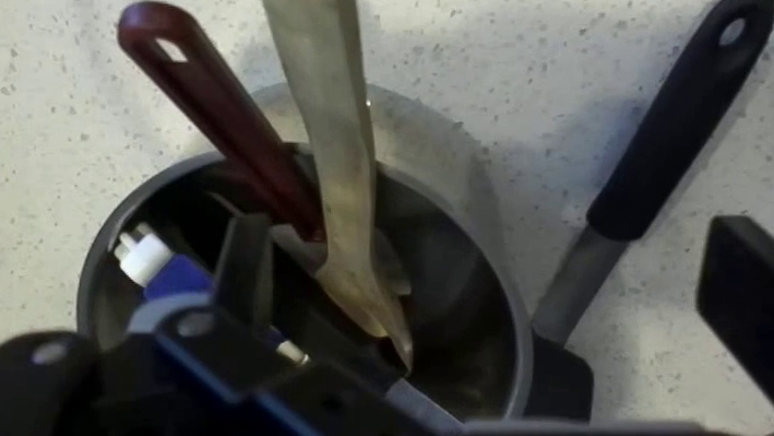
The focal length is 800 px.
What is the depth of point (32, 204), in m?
0.42
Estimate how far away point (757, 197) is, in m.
0.36
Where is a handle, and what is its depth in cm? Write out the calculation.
Pixel: (721, 54)
Opposite edges: (657, 94), (714, 129)
Span in pixels = √((714 - 657)² + (129 - 94)²) = 67 px
Physical span ≈ 2.7 cm
Distance from the camera = focal length · physical span / span in pixels = 800 · 2.7 / 67 = 32.2 cm
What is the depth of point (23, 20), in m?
0.38
